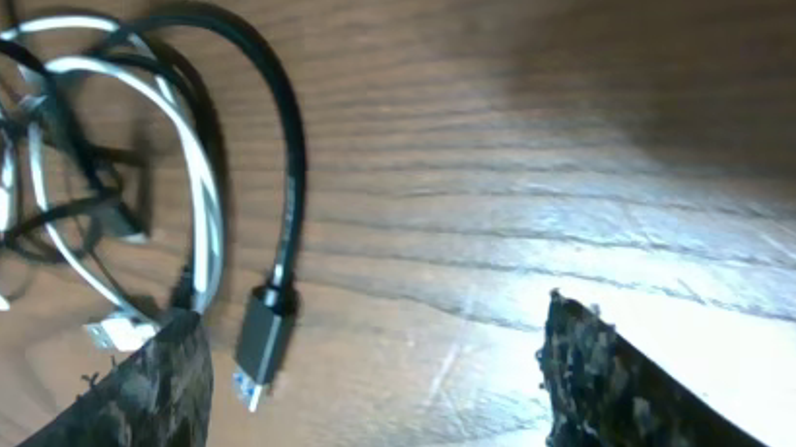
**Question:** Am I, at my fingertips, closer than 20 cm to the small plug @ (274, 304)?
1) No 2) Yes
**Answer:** 2

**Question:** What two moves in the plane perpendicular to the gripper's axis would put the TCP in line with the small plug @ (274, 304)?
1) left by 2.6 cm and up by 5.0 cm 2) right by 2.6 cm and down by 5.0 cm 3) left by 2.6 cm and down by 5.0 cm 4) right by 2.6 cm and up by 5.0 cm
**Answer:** 3

